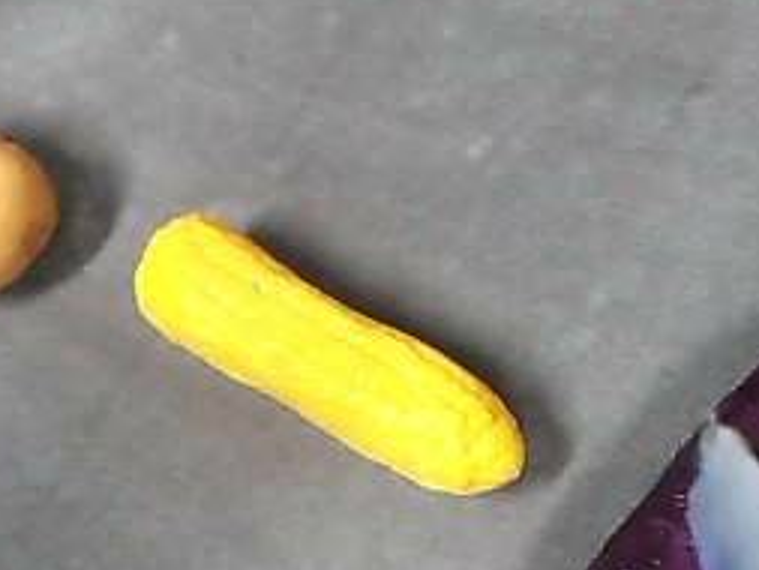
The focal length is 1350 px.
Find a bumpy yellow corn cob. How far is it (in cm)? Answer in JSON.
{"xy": [379, 391], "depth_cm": 35.7}
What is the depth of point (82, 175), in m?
0.481
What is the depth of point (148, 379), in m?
0.428
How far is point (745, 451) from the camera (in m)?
0.124
